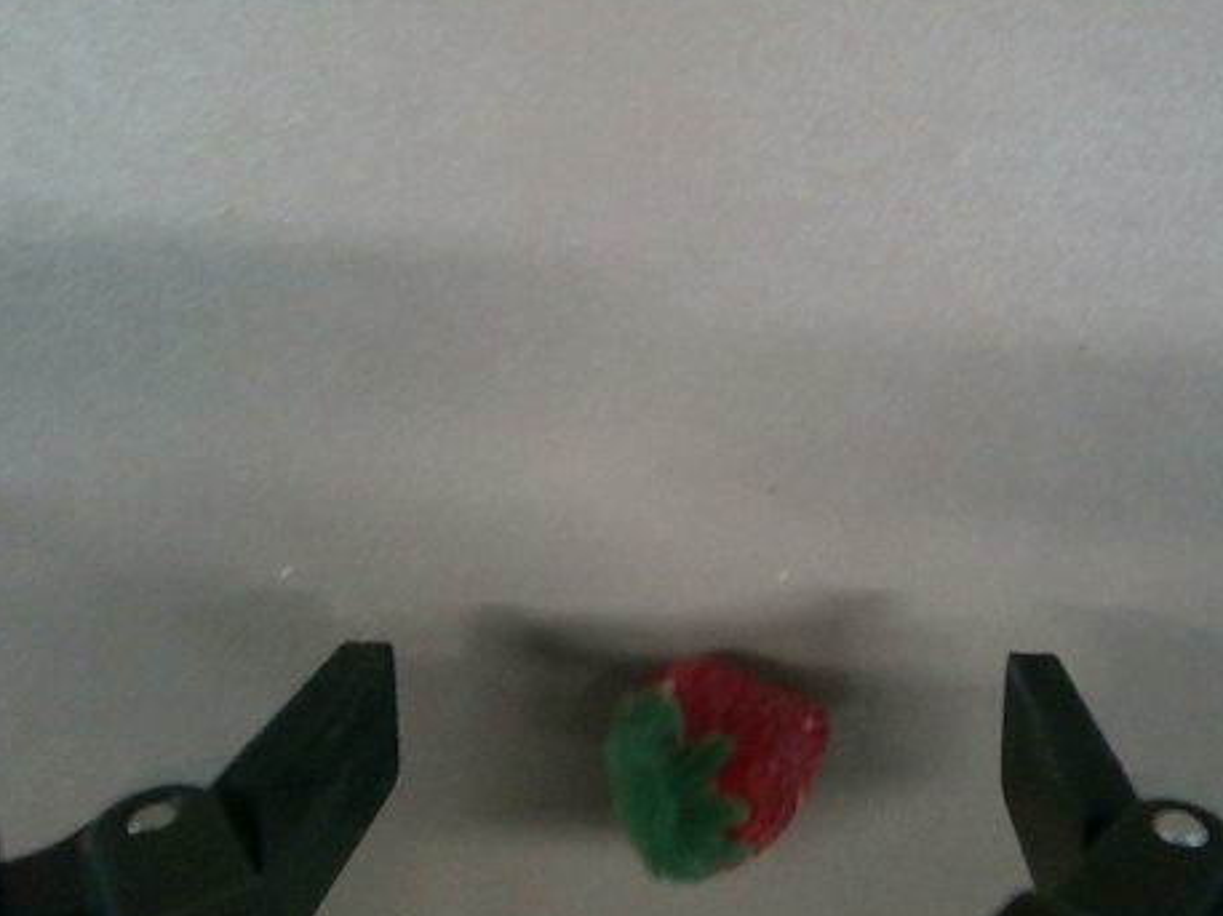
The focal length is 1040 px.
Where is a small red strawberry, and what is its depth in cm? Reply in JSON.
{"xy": [714, 754], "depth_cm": 15.3}
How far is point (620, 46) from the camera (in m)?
0.166
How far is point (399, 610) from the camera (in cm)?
16.9
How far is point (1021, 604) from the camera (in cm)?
17.9
